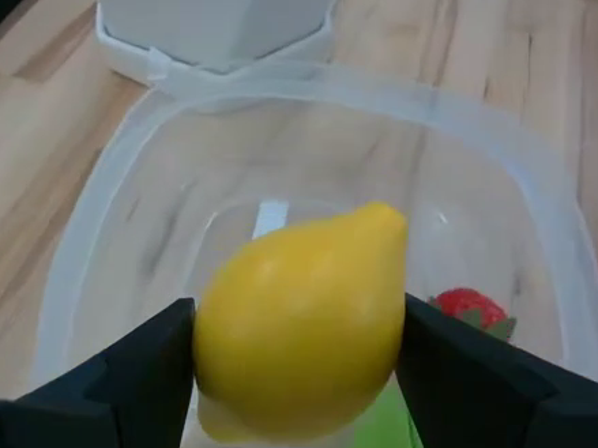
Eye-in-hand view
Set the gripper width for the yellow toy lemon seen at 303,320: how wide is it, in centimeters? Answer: roughly 4.2 centimeters
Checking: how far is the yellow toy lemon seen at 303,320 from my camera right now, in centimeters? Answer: roughly 8.0 centimeters
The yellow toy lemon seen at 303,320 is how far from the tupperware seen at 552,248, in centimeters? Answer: roughly 12.4 centimeters
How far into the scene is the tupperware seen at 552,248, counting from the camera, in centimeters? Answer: roughly 15.5 centimeters
